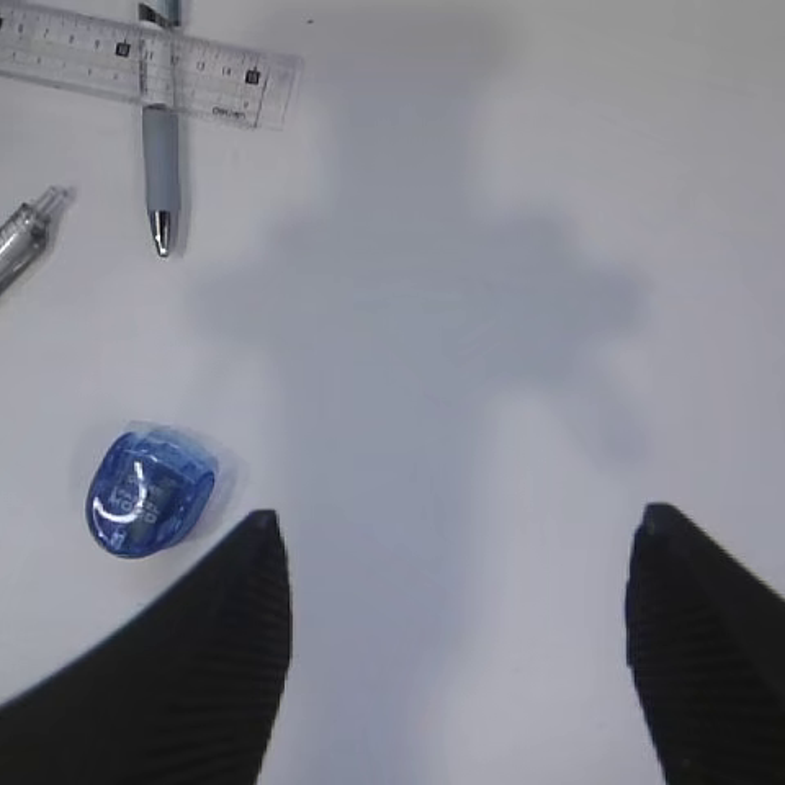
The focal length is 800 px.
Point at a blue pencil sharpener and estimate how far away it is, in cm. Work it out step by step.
Pixel: (154, 481)
Opposite edges: (118, 555), (179, 433)
Span in the image = √((179 - 118)² + (555 - 433)²) = 136 px
Physical span ≈ 4.7 cm
Depth = focal length · physical span / span in the image = 800 · 4.7 / 136 = 27.6 cm
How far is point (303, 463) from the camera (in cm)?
29.8
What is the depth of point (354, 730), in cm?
29.0
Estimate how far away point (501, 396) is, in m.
0.298
